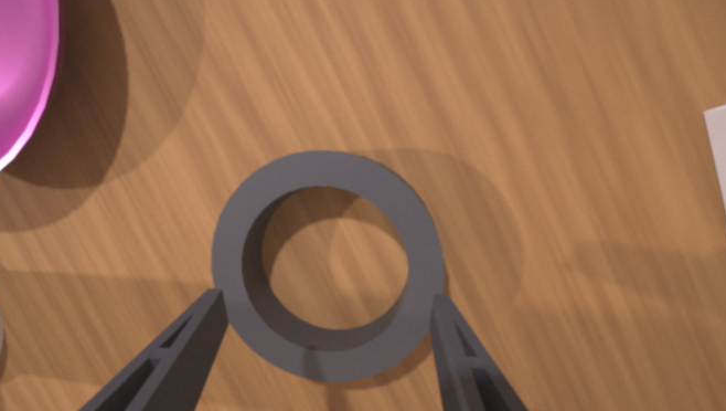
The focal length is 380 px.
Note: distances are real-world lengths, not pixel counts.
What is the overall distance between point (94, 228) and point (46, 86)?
0.254ft

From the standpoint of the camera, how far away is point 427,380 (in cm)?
18.9

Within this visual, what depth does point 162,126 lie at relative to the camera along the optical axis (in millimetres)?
193

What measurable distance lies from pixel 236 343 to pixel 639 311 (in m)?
0.199

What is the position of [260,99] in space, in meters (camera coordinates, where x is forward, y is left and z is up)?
(0.185, 0.050, 0.050)

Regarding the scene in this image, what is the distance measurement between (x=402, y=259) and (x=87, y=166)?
0.176m

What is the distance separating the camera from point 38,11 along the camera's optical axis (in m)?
0.191

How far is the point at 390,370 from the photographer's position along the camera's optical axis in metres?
0.191

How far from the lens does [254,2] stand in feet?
0.592

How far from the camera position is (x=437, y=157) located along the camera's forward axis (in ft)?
0.580

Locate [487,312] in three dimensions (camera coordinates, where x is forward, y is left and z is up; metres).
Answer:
(0.181, -0.060, -0.052)

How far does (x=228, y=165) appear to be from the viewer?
0.625ft

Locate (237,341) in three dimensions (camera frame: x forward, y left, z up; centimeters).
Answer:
(20.1, 6.9, -7.6)

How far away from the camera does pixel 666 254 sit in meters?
0.168

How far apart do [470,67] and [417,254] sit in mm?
86

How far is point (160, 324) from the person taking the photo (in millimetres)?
206
